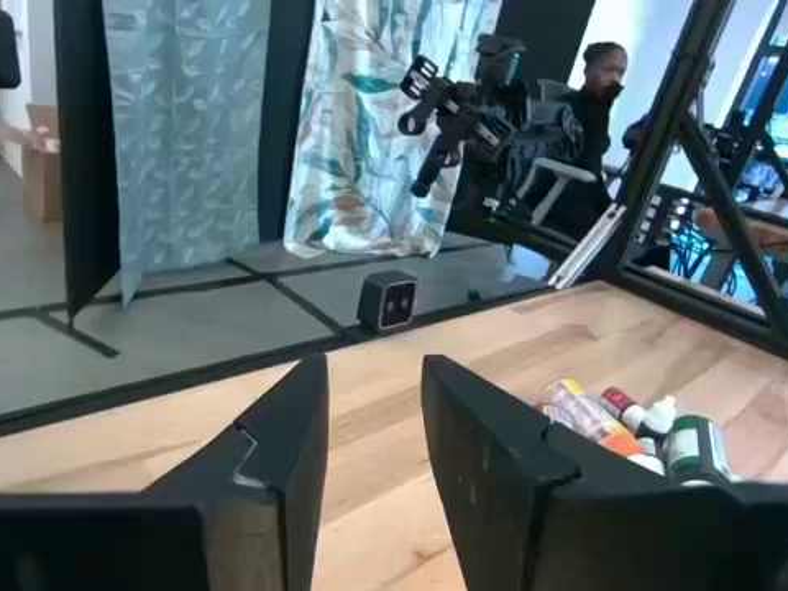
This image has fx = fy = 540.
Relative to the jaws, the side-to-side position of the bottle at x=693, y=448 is 23.0 centimeters right.
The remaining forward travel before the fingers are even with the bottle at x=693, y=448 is 20.3 centimeters.
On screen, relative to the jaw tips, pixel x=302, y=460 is lower.
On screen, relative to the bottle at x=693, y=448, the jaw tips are higher.
